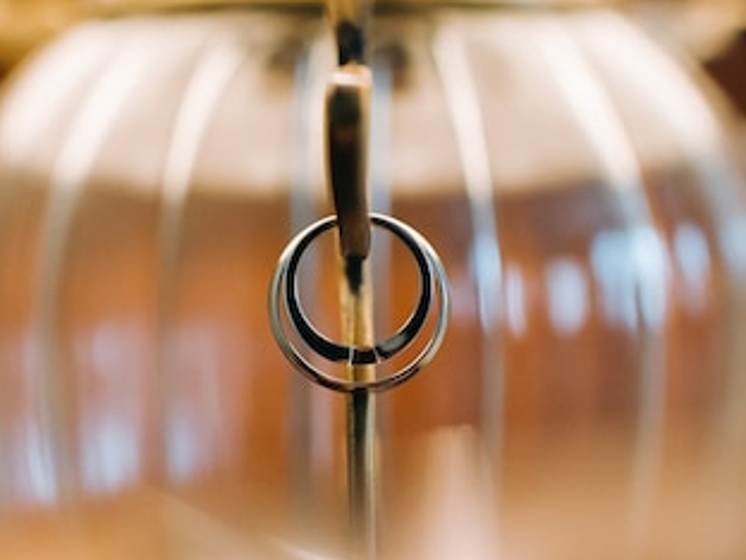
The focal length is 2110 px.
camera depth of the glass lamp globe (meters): 0.361
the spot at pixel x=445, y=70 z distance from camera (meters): 0.360
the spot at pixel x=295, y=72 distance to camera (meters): 0.366
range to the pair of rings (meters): 0.253
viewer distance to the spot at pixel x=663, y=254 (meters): 0.368
